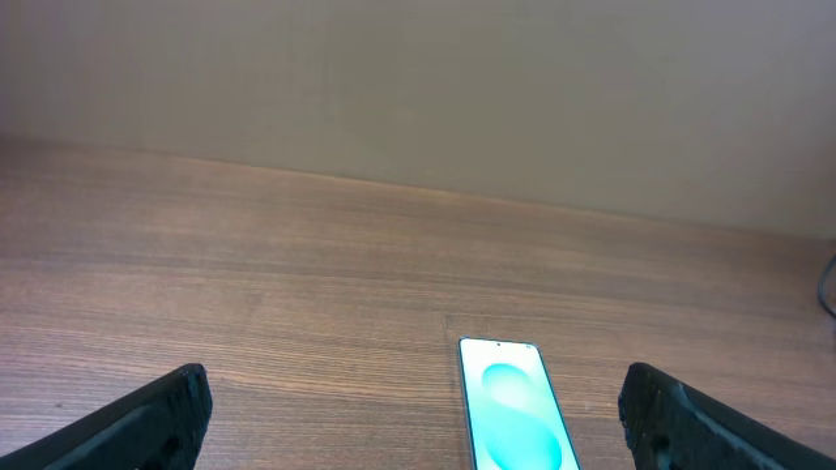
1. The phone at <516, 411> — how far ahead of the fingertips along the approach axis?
5.6 in
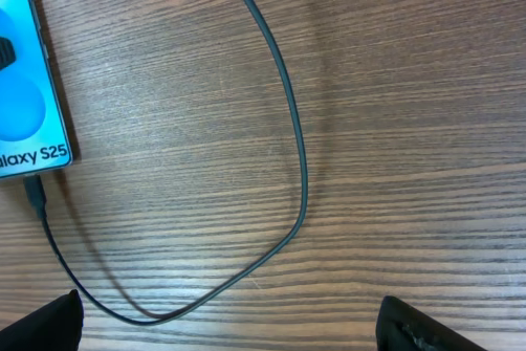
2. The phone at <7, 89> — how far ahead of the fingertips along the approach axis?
7.1 in
